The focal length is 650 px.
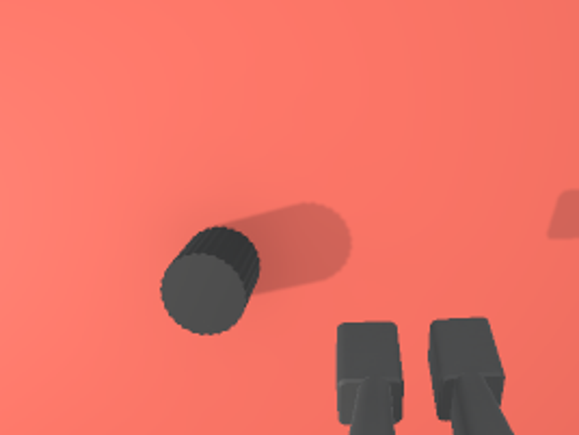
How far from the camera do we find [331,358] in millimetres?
152

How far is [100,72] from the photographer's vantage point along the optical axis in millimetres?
140

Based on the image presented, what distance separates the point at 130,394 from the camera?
0.162 metres

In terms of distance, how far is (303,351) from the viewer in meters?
0.152

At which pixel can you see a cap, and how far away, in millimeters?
(210, 280), 129 millimeters

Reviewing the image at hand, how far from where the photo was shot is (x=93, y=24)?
137mm
